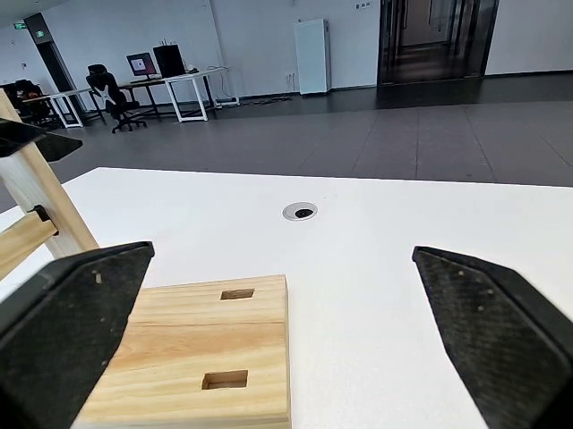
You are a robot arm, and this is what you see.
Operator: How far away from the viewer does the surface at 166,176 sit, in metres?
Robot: Approximately 0.669 m
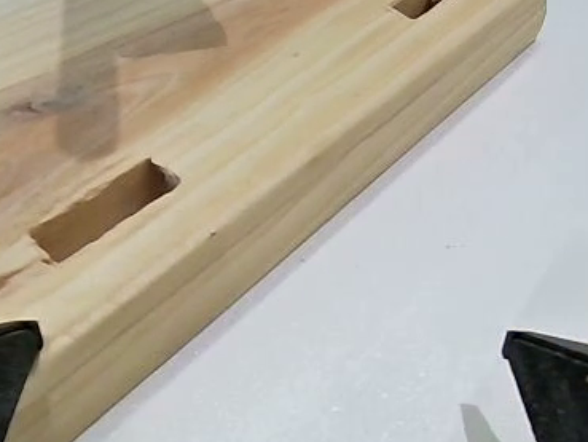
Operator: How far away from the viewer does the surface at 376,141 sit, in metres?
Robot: Approximately 0.163 m
